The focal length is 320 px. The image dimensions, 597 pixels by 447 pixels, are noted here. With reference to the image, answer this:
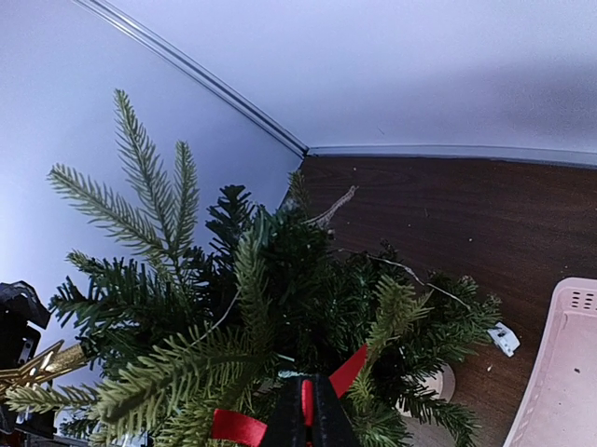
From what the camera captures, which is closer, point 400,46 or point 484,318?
point 484,318

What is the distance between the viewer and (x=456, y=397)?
1.029 feet

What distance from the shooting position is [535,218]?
338 mm

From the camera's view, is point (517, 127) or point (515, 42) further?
point (517, 127)

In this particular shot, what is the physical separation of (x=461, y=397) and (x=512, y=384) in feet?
0.22

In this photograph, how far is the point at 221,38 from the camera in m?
0.51

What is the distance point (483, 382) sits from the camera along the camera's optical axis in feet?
0.98

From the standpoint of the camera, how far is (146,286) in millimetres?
131

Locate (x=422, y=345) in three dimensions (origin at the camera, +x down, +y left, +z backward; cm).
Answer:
(9.0, -8.6, -20.6)

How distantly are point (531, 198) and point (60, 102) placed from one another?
86.3 centimetres

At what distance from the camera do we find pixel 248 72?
59.8cm

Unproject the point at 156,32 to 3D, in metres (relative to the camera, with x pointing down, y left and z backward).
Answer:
(-0.419, 0.325, -0.562)

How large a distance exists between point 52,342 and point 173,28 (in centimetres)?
74.6

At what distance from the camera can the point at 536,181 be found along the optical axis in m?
0.36

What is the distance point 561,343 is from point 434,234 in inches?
9.65

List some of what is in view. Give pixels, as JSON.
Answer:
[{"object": "red ribbon", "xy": [346, 371]}]

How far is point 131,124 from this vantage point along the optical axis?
0.510ft

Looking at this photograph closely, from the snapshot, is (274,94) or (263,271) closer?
(263,271)
